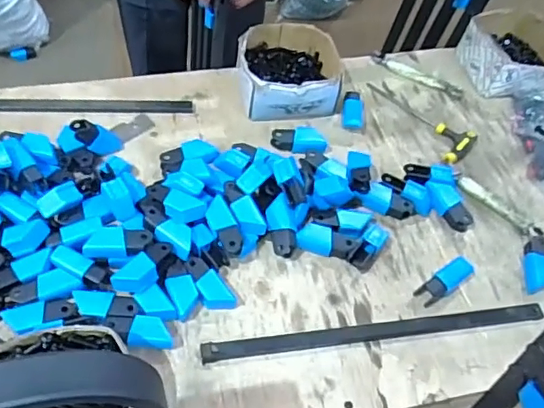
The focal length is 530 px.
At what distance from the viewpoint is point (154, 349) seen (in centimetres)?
64.9

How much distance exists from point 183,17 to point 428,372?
0.989 meters

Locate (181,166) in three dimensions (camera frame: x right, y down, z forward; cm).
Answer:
(-13.0, -5.4, 75.6)

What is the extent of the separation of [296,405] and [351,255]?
0.216m

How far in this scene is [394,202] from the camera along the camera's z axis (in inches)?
31.41

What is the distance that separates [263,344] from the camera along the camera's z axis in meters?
0.669

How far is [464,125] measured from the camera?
0.968 meters

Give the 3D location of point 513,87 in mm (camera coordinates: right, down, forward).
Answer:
(438, -212, 1005)

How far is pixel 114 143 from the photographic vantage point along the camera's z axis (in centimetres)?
81.9

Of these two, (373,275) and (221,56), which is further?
(221,56)

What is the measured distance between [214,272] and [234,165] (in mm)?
189

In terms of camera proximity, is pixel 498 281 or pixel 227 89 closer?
pixel 498 281

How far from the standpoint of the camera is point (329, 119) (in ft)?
3.058

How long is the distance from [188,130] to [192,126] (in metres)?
0.012

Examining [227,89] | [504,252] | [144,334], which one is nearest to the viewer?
[144,334]

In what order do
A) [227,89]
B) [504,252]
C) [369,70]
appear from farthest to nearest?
[369,70] > [227,89] > [504,252]

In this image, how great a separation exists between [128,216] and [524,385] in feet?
1.677

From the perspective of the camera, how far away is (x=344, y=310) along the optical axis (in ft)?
2.333

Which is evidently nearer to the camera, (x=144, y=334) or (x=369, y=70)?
(x=144, y=334)

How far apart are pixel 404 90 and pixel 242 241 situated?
48.7cm

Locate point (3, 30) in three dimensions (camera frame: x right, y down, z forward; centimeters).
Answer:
(-97.4, -63.0, 187.7)

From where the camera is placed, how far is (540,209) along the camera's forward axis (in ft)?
2.850

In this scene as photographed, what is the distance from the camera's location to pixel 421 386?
2.165 ft
